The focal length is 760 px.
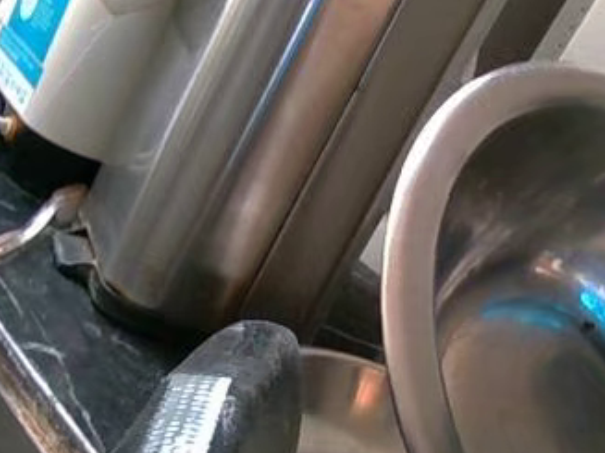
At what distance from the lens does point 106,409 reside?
0.26 meters

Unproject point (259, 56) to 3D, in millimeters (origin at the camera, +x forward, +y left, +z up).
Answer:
(302, 16, 67)

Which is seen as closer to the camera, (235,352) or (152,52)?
(235,352)

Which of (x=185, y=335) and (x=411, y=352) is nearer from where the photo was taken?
(x=411, y=352)

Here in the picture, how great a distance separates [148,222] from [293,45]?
0.09m

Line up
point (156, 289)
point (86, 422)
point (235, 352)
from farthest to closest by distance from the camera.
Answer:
point (156, 289)
point (86, 422)
point (235, 352)

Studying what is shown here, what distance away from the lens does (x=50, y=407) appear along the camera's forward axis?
0.831ft

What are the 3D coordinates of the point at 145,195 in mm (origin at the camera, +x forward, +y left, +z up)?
(319, 64, 12)

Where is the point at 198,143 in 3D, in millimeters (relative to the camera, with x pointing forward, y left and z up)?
(310, 41, 33)

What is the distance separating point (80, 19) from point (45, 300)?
140 mm

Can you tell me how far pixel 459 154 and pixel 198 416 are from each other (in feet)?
0.22

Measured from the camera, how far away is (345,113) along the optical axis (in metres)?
0.32

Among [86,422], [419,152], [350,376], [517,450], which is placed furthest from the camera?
[350,376]

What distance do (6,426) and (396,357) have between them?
7.85 inches

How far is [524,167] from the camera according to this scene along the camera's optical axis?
5.84 inches

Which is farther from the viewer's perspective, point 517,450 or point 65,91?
point 65,91

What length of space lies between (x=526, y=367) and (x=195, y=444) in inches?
4.37

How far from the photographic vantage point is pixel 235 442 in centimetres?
6.8

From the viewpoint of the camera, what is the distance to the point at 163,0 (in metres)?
0.35

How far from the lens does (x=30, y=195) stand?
0.39 metres

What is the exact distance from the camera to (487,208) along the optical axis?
149 millimetres

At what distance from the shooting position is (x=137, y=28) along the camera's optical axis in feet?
1.18
